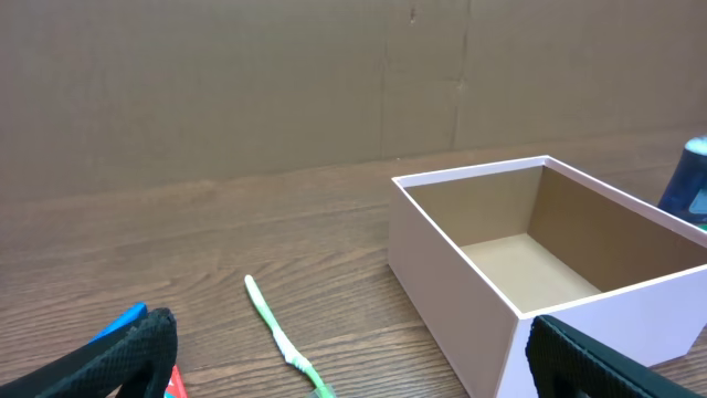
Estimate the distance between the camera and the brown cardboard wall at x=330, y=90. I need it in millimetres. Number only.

570

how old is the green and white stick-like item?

Can't tell its age from a photo.

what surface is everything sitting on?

It's all on a brown wood-grain surface.

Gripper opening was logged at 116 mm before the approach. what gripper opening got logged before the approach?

It was logged at 116 mm.

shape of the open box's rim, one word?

Rectangular

